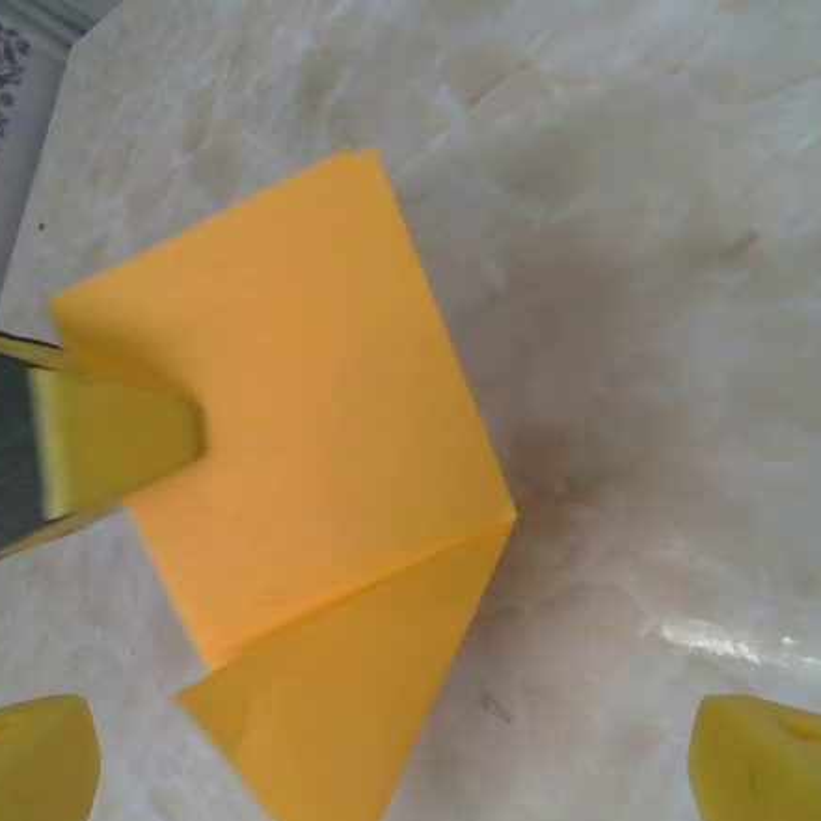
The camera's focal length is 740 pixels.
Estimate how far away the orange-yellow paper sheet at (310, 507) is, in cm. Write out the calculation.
Real span ≈ 13.4 cm
Opposite edges: (202, 223), (405, 755)
Span in the image = √((405 − 202)² + (755 − 223)²) = 569 px
Depth = focal length × real span ÷ span in the image = 740 × 13.4 ÷ 569 = 17.4 cm
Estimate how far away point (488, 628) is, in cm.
23.4
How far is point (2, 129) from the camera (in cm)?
71.0
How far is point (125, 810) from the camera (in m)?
0.350
